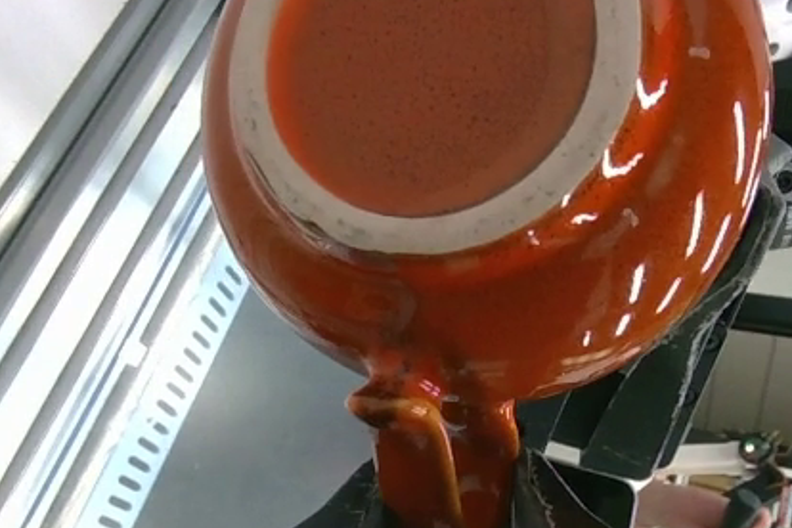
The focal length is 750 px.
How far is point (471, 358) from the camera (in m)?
0.10
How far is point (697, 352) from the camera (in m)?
0.21
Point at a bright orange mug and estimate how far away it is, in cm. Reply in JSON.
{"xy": [484, 121], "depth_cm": 8.7}
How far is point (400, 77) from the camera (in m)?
0.09
